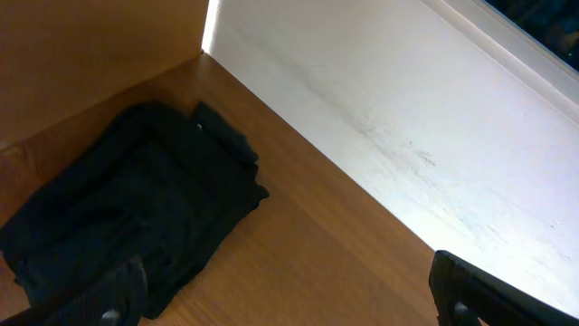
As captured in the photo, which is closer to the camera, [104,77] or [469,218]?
[104,77]

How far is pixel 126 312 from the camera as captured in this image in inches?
3.33

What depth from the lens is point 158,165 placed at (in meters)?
0.44

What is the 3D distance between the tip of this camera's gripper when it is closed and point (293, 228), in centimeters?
47.7

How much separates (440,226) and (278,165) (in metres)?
0.36

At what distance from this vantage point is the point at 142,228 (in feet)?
1.31

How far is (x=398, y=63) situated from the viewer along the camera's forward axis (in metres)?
0.47

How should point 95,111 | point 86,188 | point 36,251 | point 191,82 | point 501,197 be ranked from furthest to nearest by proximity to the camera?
1. point 191,82
2. point 95,111
3. point 501,197
4. point 86,188
5. point 36,251

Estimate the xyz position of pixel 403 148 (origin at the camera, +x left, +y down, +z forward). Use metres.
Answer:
(-0.215, -0.028, 0.558)

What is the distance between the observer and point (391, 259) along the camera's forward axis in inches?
24.01

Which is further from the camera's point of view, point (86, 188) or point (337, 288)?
point (337, 288)

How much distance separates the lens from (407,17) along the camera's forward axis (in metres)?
0.43

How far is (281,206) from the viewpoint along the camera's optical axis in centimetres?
57.8

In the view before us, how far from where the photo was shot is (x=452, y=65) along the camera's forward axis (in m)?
0.43

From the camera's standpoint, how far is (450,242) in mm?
624

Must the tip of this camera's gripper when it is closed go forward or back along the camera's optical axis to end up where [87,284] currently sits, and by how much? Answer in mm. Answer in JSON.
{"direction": "back", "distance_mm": 24}

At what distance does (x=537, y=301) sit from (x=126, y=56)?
2.043 feet

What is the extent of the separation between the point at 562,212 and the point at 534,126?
0.524ft

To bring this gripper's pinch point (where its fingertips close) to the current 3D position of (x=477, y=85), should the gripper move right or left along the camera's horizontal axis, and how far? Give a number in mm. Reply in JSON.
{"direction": "right", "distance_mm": 276}

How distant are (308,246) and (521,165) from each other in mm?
375

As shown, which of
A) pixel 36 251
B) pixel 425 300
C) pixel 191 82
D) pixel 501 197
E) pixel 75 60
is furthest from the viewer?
pixel 191 82

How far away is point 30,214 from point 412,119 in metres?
0.58

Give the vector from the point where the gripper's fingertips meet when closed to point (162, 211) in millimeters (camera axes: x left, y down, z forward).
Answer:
(182, 34, 325)

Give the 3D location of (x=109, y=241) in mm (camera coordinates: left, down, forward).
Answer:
(234, 100, 377)

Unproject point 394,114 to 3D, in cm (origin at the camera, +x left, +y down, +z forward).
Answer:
(-18.9, -8.8, 52.7)

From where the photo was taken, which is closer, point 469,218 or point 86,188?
point 86,188

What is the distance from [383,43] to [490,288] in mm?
469
